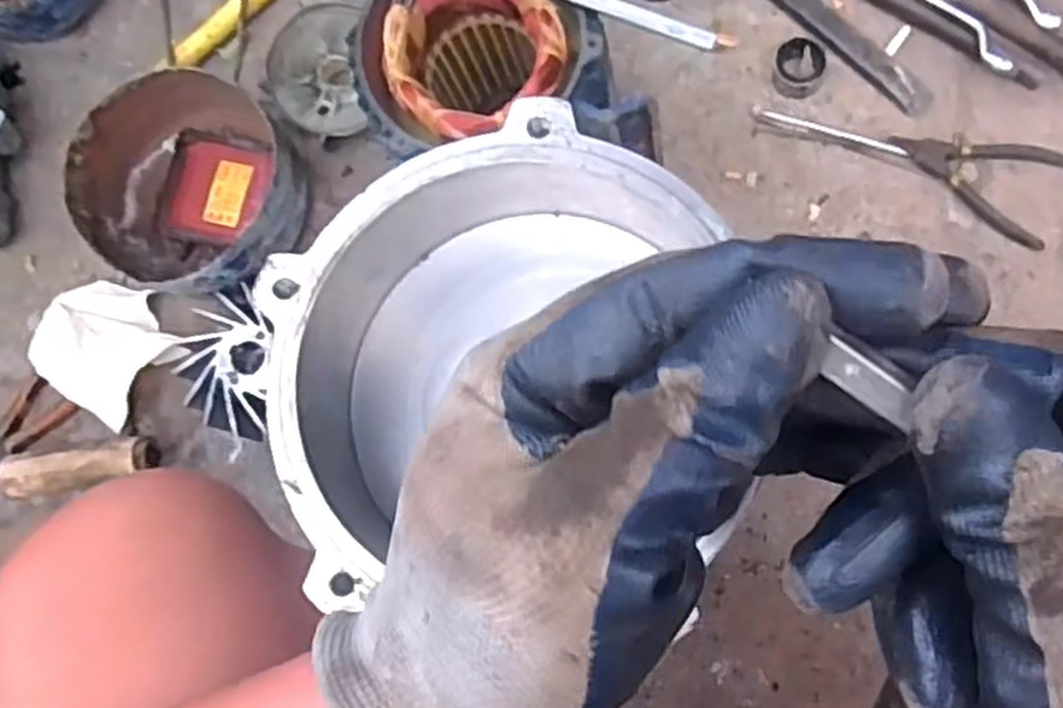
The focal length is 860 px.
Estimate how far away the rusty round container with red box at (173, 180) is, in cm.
80.6
